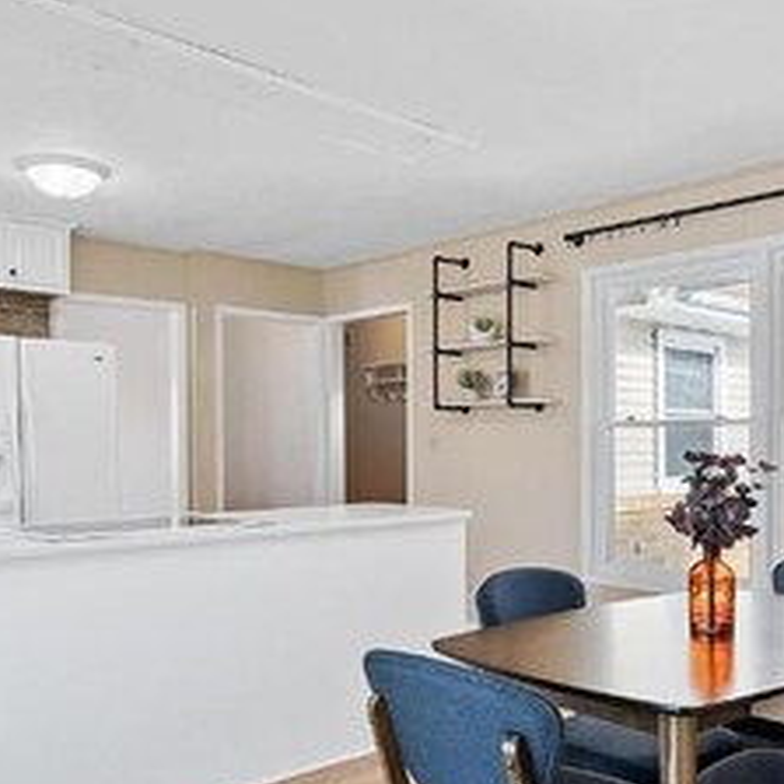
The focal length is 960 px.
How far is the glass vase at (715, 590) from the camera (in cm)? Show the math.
Opposite edges: (712, 550), (711, 639)
Physical size ≈ 20.1 cm
Apparent size = sqrt((712 - 711)^2 + (639 - 550)^2) = 89 px
Depth = focal length * physical size / apparent size = 960 * 20.1 / 89 = 216.8 cm
